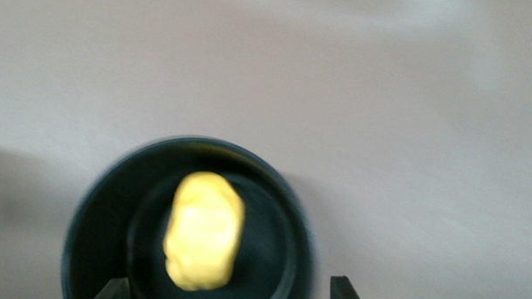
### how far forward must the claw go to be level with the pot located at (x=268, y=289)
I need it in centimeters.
11.5 centimeters.

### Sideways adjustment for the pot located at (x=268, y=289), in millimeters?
Right 25 millimeters.

